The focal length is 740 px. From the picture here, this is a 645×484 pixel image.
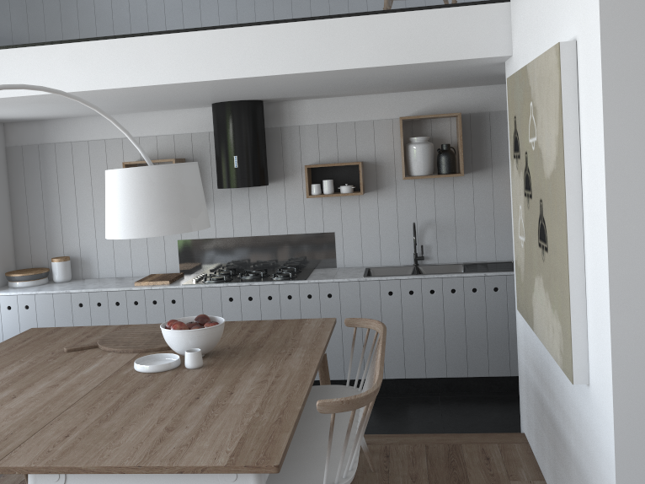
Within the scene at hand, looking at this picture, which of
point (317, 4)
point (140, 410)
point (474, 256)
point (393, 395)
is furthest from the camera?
point (474, 256)

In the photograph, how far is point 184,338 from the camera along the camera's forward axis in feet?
11.4

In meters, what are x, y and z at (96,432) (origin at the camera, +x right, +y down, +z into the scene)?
(-0.80, 0.68, 2.64)

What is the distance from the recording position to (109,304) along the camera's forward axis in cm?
584

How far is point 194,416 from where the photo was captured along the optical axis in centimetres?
275

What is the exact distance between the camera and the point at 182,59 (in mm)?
4214

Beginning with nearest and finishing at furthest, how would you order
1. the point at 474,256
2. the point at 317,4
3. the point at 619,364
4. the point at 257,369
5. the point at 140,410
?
the point at 619,364, the point at 140,410, the point at 257,369, the point at 317,4, the point at 474,256

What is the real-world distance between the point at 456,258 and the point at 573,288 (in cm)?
339

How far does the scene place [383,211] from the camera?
610 centimetres

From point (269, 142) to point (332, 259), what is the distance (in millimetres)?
1104

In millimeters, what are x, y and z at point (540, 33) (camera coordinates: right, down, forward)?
(942, -907, 3238)

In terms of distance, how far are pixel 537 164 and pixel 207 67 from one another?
2001 millimetres

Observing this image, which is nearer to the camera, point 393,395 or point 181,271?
point 393,395

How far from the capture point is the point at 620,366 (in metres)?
2.41

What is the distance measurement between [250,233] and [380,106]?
59.1 inches

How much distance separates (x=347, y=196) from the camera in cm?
611

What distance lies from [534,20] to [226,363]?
209cm

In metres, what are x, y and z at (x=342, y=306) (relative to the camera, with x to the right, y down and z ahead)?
(0.15, 0.48, 5.65)

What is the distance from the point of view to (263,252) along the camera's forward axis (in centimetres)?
624

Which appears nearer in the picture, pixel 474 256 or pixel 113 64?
pixel 113 64

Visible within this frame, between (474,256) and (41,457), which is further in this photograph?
(474,256)

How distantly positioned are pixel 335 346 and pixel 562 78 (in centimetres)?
344

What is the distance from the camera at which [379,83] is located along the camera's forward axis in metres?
5.08
